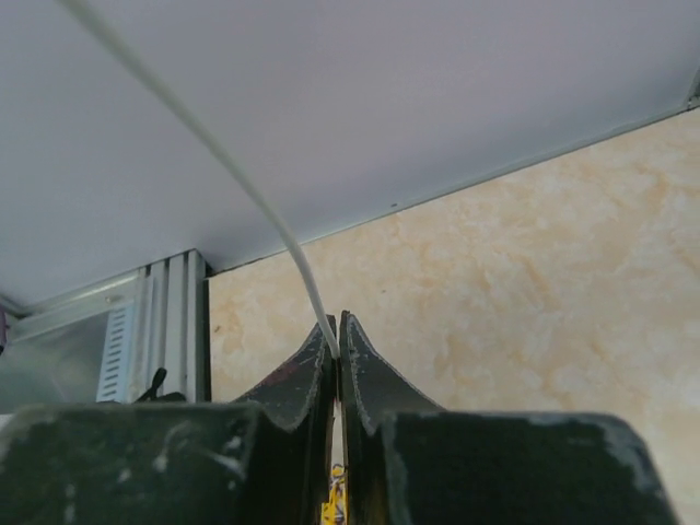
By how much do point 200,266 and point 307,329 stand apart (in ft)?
0.680

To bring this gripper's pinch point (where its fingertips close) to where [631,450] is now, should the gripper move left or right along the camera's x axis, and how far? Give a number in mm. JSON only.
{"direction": "right", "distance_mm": 25}

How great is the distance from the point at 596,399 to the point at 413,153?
346 millimetres

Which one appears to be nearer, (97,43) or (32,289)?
(97,43)

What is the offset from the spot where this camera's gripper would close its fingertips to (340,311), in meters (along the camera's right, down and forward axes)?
(-0.007, 0.032, 0.344)

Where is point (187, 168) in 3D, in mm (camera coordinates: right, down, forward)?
(-190, -114, 500)

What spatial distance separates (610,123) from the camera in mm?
575

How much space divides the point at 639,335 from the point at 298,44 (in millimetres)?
427

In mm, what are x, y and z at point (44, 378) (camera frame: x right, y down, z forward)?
(-394, 146, 546)

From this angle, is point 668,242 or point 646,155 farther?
point 646,155

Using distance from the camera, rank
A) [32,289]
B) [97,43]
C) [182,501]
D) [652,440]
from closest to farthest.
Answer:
[182,501] < [652,440] < [97,43] < [32,289]

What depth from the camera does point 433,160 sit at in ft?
1.868

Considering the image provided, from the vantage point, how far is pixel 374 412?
7.0 centimetres

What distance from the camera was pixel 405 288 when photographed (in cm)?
48.8

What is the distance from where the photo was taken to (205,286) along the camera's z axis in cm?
58.3

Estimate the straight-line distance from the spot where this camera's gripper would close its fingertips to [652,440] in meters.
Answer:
0.345

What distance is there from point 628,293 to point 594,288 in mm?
30

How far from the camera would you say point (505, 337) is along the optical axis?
1.403 ft

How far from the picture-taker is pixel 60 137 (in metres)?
0.436

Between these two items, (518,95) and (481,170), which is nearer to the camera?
(518,95)

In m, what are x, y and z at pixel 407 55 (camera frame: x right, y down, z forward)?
(0.060, -0.221, 0.447)

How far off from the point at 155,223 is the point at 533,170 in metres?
0.488

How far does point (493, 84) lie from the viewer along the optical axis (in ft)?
1.631

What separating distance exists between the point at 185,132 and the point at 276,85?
0.369 feet

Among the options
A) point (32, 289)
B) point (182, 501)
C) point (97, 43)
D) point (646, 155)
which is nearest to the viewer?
point (182, 501)

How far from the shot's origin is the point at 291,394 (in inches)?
3.19

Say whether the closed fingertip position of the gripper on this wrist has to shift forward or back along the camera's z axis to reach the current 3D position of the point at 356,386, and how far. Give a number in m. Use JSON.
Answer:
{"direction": "back", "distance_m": 0.062}
